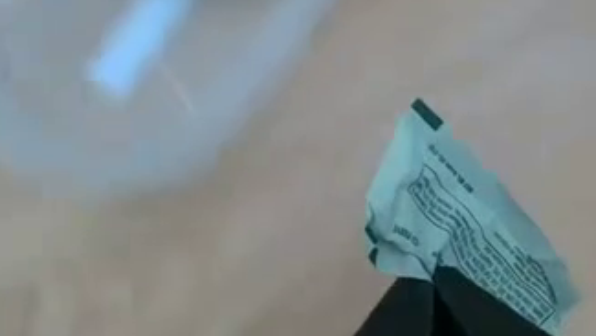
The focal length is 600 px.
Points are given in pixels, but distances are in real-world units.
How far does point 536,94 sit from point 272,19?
0.083 meters

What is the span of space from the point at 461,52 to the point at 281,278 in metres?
0.087

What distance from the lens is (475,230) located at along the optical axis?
0.111 metres

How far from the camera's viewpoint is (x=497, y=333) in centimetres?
7.4

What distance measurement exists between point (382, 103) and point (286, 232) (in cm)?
4.7

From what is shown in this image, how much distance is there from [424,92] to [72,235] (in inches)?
4.18

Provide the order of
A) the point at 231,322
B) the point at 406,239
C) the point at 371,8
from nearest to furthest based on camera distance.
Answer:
the point at 406,239 < the point at 231,322 < the point at 371,8

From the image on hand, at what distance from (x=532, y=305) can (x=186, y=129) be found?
4.12 inches

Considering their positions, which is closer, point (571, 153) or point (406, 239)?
point (406, 239)

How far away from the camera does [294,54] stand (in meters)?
0.178

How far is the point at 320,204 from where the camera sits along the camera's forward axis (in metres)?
0.167

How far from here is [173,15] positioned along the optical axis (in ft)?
0.581

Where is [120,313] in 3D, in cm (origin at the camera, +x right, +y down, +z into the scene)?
(-4.6, 3.8, 16.0)

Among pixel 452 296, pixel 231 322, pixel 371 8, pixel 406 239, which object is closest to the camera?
pixel 452 296

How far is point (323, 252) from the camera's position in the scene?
0.164 meters

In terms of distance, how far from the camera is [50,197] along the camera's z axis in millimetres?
167

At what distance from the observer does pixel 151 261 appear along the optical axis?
16.4cm

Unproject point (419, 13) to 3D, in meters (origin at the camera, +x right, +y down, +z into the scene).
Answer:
(0.038, -0.048, 0.182)

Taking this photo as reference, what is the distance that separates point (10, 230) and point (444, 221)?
4.61 inches

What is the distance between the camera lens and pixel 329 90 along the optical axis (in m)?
0.175

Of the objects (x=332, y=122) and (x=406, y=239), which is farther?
(x=332, y=122)

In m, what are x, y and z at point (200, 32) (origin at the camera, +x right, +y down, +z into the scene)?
(-0.027, -0.039, 0.177)

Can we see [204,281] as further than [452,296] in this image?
Yes
